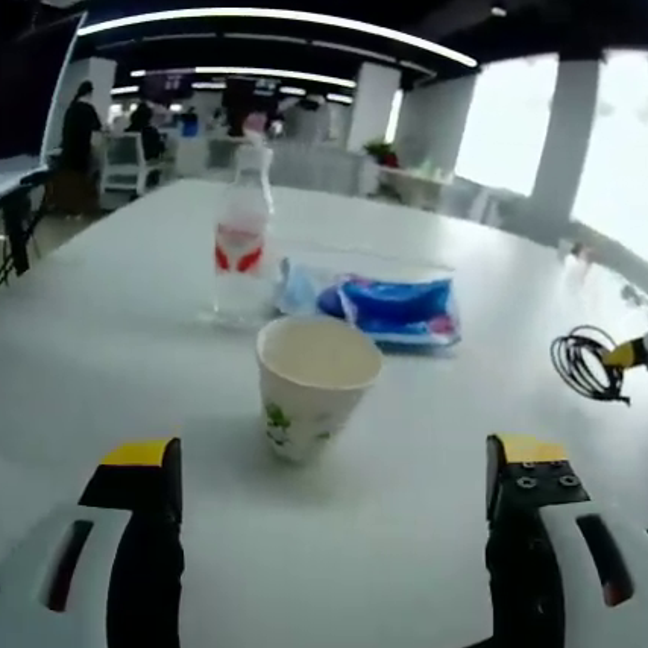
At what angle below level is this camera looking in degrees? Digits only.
32
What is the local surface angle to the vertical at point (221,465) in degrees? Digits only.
90
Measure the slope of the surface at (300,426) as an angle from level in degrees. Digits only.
87
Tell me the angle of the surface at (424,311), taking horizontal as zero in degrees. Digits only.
65
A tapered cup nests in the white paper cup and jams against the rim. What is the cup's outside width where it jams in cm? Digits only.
6
